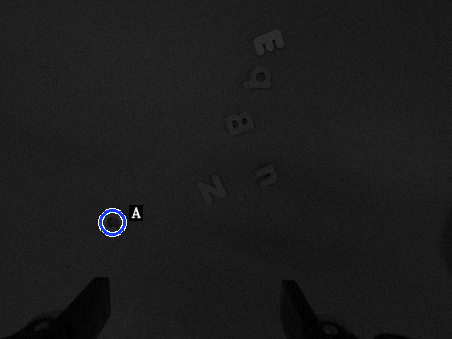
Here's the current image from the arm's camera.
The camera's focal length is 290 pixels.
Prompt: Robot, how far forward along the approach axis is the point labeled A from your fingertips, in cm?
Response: 23.2

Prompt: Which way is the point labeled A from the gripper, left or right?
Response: left

